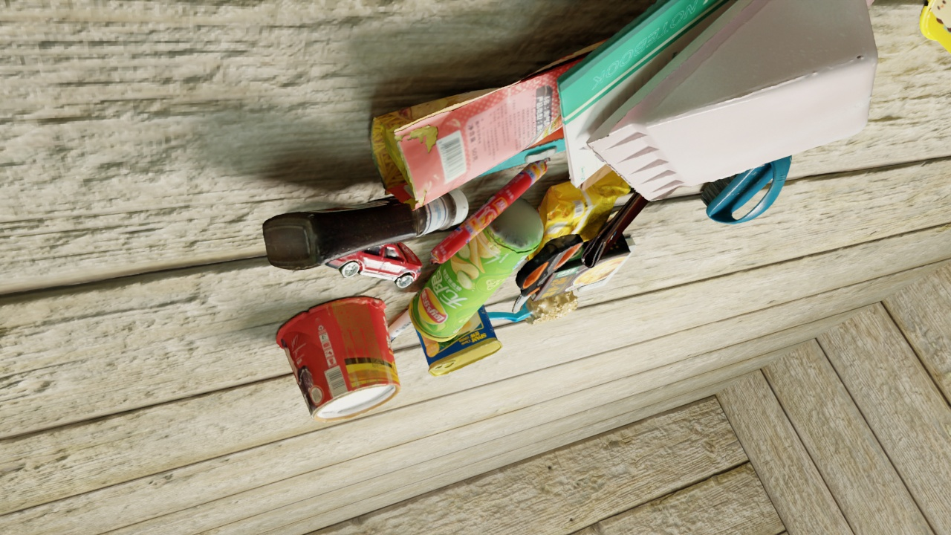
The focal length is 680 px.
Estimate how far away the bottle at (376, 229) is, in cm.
57.7
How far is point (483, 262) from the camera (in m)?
0.72
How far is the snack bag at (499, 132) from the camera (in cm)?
53.7
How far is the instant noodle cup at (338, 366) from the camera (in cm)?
81.6
